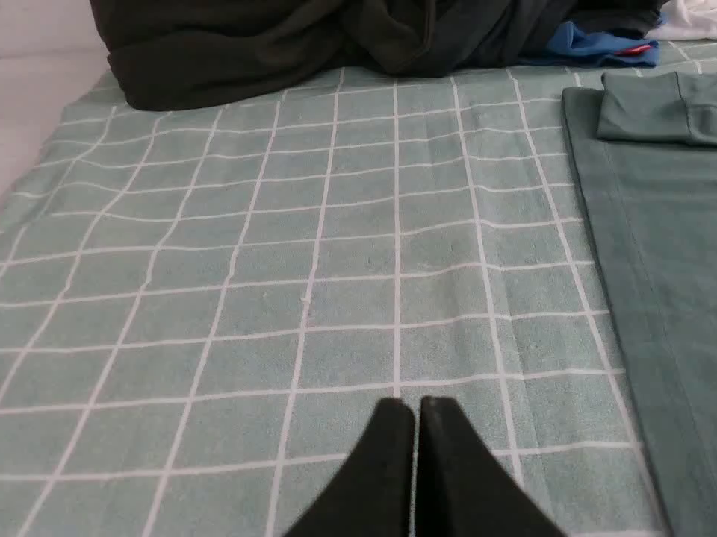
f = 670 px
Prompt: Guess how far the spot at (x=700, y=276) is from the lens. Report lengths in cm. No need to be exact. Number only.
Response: 33

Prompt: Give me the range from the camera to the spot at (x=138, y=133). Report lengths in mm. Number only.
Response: 551

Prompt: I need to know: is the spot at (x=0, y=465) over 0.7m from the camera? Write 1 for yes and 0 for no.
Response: 0

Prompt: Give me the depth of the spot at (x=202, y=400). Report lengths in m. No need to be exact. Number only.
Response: 0.31

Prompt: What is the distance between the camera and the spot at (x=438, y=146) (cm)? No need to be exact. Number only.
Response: 47

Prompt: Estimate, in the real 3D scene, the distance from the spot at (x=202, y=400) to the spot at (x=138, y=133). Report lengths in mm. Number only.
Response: 310

